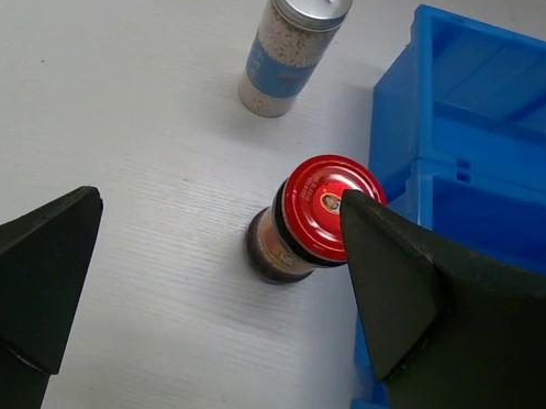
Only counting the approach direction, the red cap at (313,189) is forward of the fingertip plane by 65 mm.
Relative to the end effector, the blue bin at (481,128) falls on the right.
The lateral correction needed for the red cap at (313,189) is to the right.
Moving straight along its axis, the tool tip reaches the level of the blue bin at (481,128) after 235 mm.
